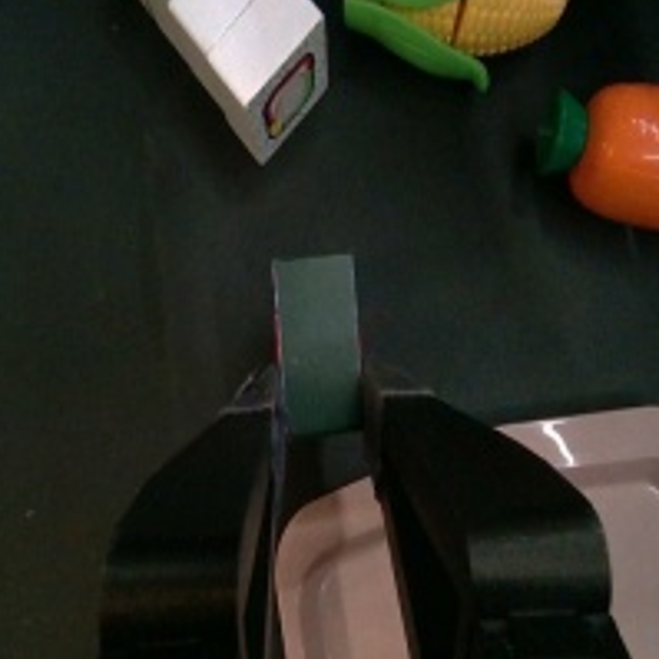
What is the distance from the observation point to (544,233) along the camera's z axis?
0.201 m

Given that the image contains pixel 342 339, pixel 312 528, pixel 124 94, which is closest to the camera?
pixel 342 339

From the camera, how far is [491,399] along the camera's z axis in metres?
0.191

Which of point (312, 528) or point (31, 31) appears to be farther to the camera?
point (31, 31)

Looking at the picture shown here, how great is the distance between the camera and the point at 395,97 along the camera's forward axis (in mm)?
212

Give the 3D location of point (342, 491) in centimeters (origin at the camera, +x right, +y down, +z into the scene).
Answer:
(0.4, 4.2, 18.3)

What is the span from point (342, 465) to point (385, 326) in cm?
4.2

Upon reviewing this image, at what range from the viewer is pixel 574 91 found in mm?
210

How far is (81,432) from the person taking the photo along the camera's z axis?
19.1 cm

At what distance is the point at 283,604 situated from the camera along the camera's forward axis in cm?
17.6

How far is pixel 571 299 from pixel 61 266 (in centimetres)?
19.7

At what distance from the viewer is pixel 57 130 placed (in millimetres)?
212

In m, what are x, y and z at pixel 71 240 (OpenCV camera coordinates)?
(-0.105, -0.027, 0.204)

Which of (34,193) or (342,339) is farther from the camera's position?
(34,193)

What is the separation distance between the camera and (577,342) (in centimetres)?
19.4

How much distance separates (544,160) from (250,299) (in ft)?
0.368

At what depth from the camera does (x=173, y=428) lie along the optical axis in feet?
0.626

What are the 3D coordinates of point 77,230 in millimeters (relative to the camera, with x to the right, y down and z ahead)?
(-102, -30, 205)

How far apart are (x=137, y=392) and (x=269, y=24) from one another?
0.363 feet

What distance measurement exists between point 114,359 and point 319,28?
0.119 metres

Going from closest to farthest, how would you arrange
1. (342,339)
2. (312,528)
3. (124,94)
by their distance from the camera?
(342,339) → (312,528) → (124,94)
